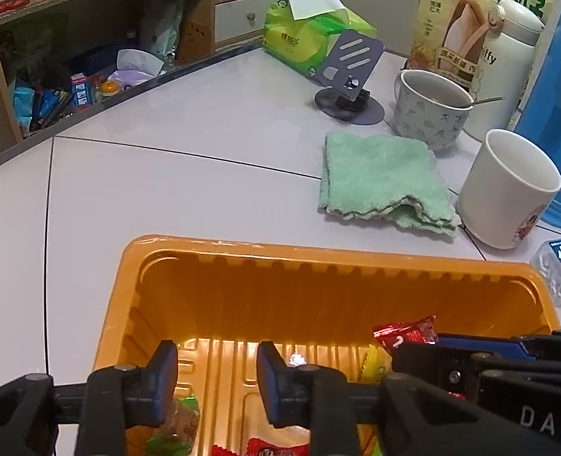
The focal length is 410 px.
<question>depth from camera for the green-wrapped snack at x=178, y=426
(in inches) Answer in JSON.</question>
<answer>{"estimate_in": 7.4}</answer>
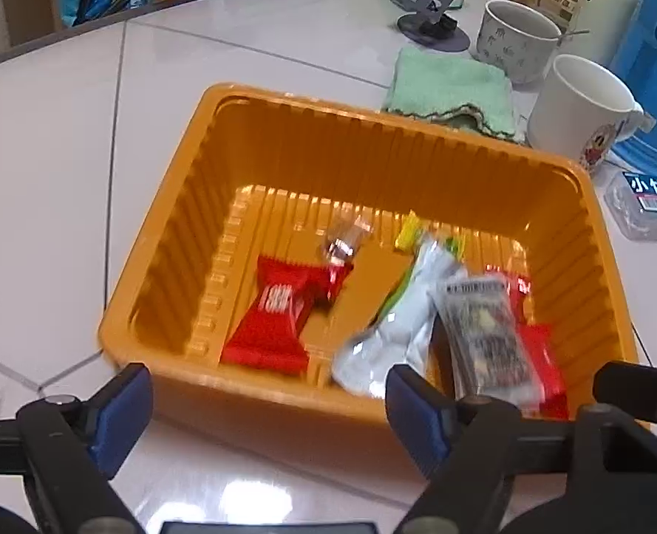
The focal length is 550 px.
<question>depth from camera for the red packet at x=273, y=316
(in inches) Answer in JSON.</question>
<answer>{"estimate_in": 11.4}</answer>
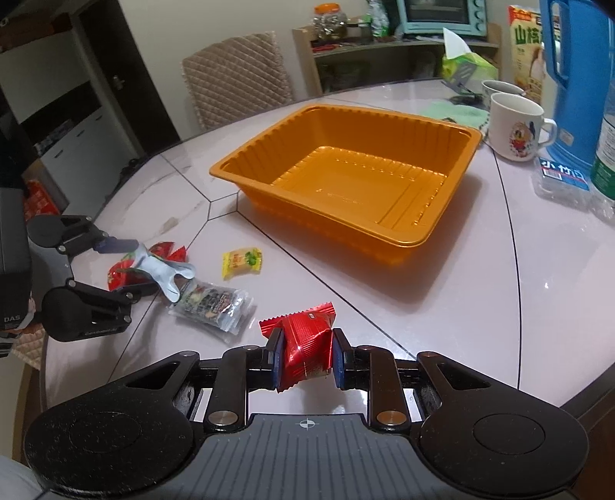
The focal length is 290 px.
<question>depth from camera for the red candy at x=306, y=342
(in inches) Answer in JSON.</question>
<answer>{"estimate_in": 4.8}</answer>
